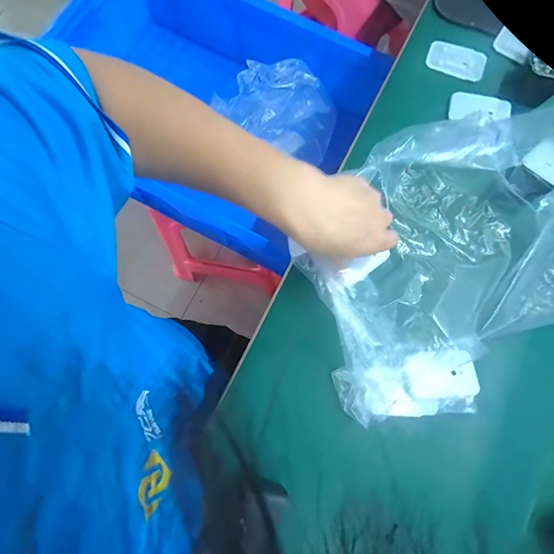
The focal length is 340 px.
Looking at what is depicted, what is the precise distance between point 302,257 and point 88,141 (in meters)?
0.225

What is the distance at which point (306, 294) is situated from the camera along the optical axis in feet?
1.162

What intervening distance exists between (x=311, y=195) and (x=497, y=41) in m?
0.387

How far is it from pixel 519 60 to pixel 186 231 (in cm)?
82.8

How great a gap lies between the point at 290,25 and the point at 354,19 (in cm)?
25.5

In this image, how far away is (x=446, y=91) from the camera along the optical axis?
428 millimetres

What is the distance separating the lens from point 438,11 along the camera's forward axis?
17.27 inches

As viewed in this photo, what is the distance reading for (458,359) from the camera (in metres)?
0.336

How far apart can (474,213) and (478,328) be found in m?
0.127

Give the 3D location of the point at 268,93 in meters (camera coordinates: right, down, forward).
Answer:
(-0.012, -0.275, 0.517)

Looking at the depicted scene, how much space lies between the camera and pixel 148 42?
2.370ft

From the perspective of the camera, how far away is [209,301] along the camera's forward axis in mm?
1091

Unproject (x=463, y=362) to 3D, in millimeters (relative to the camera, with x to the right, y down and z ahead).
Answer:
(180, 83, 334)

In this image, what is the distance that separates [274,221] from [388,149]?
0.609 feet

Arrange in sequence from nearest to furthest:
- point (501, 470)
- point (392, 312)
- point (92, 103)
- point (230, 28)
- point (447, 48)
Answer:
point (92, 103)
point (392, 312)
point (447, 48)
point (501, 470)
point (230, 28)

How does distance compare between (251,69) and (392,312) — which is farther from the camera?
(251,69)

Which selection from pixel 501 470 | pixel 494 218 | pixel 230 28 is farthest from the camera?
pixel 230 28

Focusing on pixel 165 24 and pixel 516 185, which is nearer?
pixel 516 185

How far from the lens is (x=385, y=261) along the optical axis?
14.35 inches

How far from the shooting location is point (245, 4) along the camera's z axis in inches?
24.80

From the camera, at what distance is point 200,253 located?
3.575ft

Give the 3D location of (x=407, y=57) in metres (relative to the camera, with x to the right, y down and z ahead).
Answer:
(0.164, -0.276, 0.433)

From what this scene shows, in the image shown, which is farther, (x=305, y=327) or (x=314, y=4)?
(x=314, y=4)
